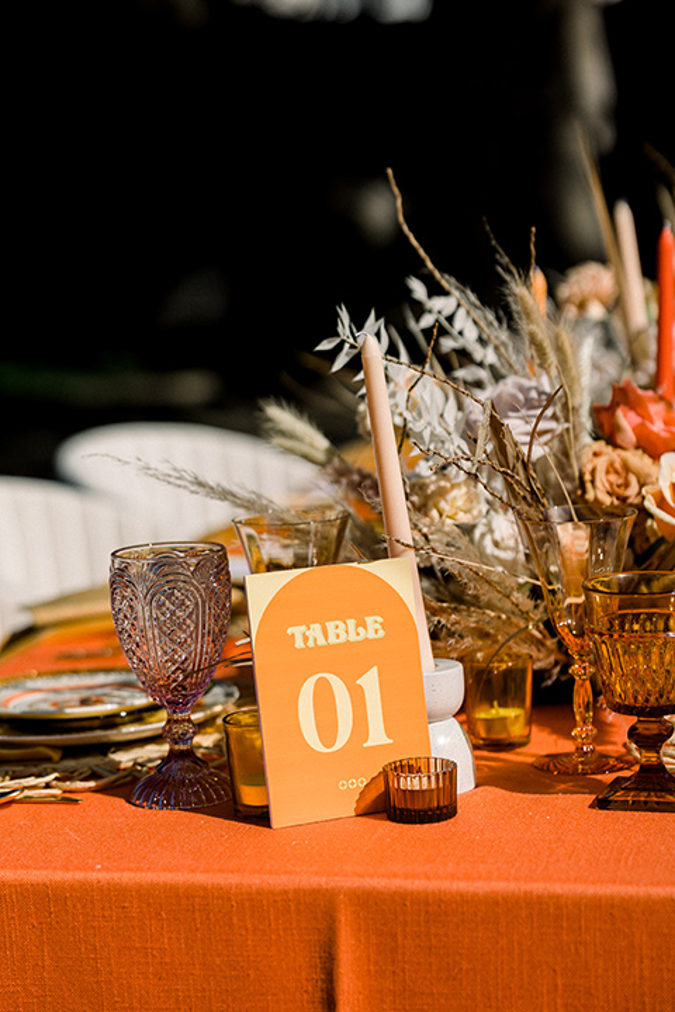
Compute the depth of the orange place card at (x=335, y=685) in camera coordinates.
A: 0.8 m B: 1.8 m C: 1.2 m
C
Compute the depth of the cream taper candle at (x=393, y=481) in camera coordinates.
A: 1.2 m B: 2.4 m C: 0.6 m D: 0.3 m
A
Compute the depth of the purple cut-glass goblet at (x=175, y=655) in camera coordinates.
A: 1.2 m B: 1.8 m
A
Compute the depth of the white ceramic candle holder at (x=446, y=720) in camera coordinates.
A: 1.2 m B: 0.8 m
A
Compute the depth of the glass stemware at (x=563, y=593) in camera coordinates.
A: 1.2 m B: 10.9 m C: 5.3 m D: 2.6 m
A
